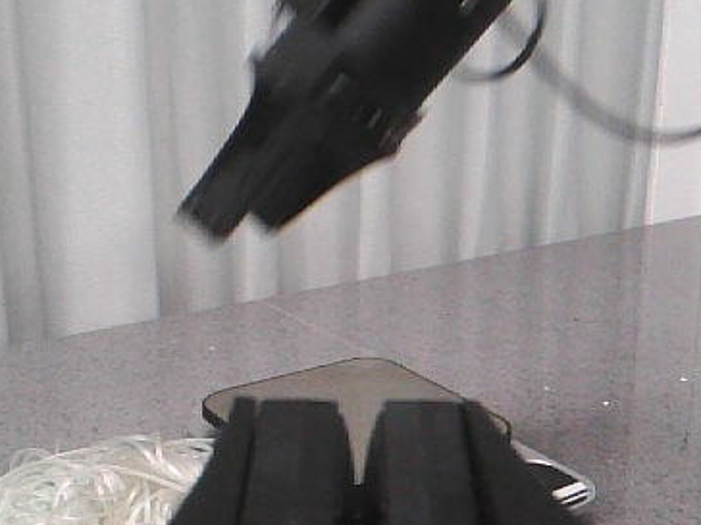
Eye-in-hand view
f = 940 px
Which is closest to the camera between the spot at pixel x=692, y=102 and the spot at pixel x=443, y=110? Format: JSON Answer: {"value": "spot at pixel x=443, y=110"}
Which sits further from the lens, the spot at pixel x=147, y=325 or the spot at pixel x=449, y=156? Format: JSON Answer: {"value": "spot at pixel x=449, y=156"}
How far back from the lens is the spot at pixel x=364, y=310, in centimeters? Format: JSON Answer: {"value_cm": 85}
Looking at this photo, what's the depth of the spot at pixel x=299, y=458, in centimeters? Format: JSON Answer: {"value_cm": 10}
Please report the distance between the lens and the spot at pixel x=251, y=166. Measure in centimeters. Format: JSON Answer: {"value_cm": 36}
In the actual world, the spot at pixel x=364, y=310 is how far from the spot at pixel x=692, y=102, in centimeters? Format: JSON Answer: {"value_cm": 61}
